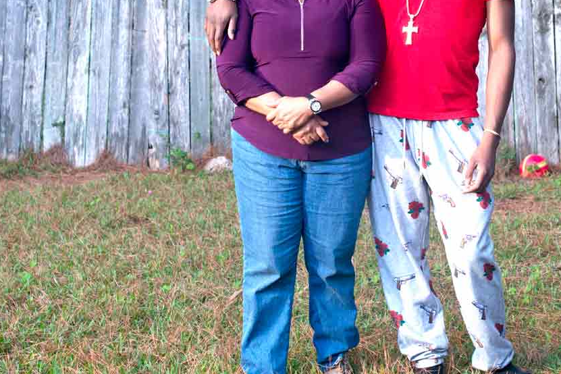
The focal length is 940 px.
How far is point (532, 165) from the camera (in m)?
7.617
